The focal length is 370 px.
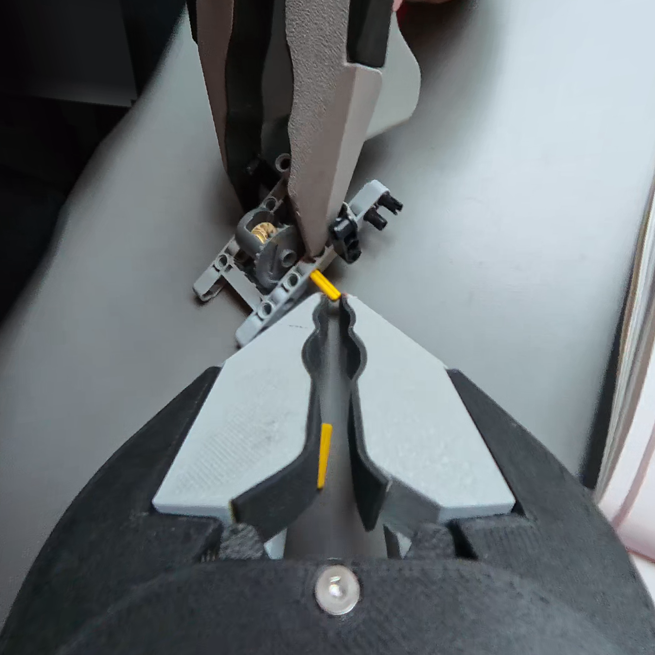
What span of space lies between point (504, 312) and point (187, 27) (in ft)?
0.770

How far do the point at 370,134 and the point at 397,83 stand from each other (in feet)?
0.070

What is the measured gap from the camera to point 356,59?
0.099m

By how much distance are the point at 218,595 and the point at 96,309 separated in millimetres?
178

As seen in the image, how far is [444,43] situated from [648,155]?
98 mm

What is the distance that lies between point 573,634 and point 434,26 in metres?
0.219

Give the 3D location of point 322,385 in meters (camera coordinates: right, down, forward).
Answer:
(-0.001, 0.024, 0.149)

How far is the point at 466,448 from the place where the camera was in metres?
0.074

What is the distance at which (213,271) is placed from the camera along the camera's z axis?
16.8 cm

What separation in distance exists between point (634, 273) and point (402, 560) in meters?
0.130

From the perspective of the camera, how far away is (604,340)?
4.96 inches

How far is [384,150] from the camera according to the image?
0.166m

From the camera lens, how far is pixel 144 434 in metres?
0.078

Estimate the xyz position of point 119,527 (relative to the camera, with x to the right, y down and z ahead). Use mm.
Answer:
(-33, 33, 61)

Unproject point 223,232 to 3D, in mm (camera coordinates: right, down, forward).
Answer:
(-49, -44, 180)

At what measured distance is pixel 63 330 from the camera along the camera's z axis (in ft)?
0.629

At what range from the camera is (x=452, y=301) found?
0.143 meters

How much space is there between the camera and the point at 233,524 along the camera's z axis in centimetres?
6.3
